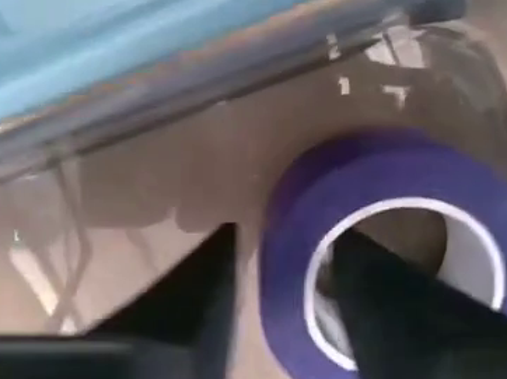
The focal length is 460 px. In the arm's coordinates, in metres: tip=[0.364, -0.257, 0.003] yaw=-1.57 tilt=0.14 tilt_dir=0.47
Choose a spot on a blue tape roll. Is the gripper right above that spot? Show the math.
Blue tape roll: at (377, 172)
Going straight down, the gripper lands at: (291, 242)
Offset right in the picture ≈ 0.017 m
Offset up in the picture ≈ 0.020 m
Picture right, in the arm's axes = (cos(yaw), sin(yaw)) = (cos(-1.57), sin(-1.57)) = (0.001, -1.000)
Picture up, in the arm's axes = (-sin(yaw), cos(yaw)) = (1.000, 0.001)
Move = offset right * picture right + offset up * picture up = 0.017 * (0.001, -1.000) + 0.020 * (1.000, 0.001) = (0.020, -0.017) m
Target = tip + move = (0.364, -0.257) + (0.020, -0.017) = (0.384, -0.274) m
Distance to move = sqrt(0.020^2 + (-0.017)^2) = 0.026 m
Lined up (within 0.02 m)? 0.026 >= 0.02, so no
